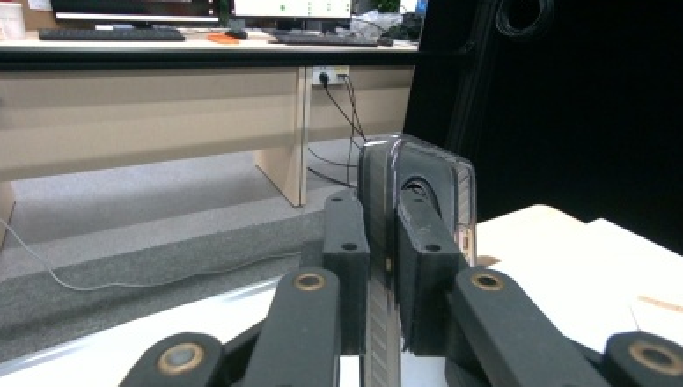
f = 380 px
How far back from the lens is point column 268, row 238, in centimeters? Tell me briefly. The camera is separated from point column 268, row 238 by 166.5 centimeters.
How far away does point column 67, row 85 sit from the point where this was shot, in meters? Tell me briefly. Point column 67, row 85 is at a depth of 1.233 meters.
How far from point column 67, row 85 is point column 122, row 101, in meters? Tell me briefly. Measured in 3D, the distance from point column 122, row 101 to point column 67, row 85 is 0.159 meters.
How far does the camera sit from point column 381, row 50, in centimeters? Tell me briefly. The camera is separated from point column 381, row 50 by 126.0 centimeters.
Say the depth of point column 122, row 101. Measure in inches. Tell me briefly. From the viewpoint of this photo, point column 122, row 101 is 52.4 inches away.
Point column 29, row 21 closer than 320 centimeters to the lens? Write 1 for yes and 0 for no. 1
